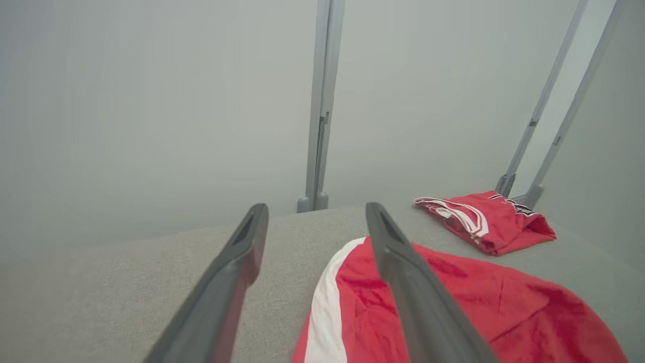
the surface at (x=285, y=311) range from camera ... 26.9 cm
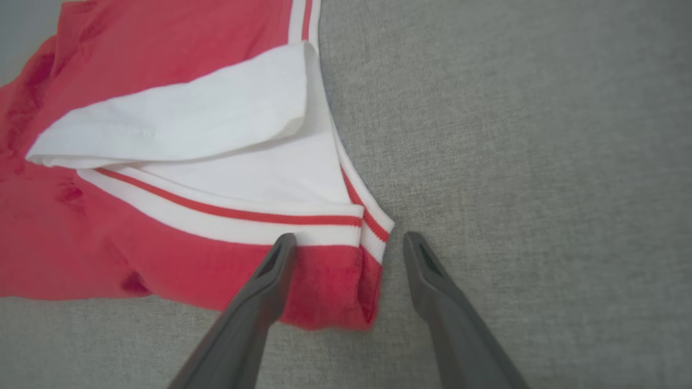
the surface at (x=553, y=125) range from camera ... 8.3 cm
